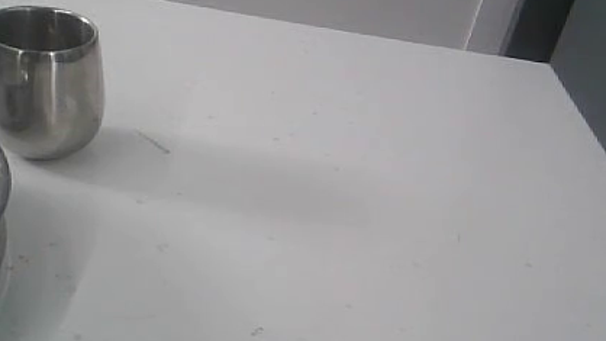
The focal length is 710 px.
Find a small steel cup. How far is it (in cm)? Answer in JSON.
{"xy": [39, 61], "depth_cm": 42.7}
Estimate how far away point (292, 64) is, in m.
0.670
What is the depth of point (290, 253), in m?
0.441
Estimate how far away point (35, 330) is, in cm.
36.2
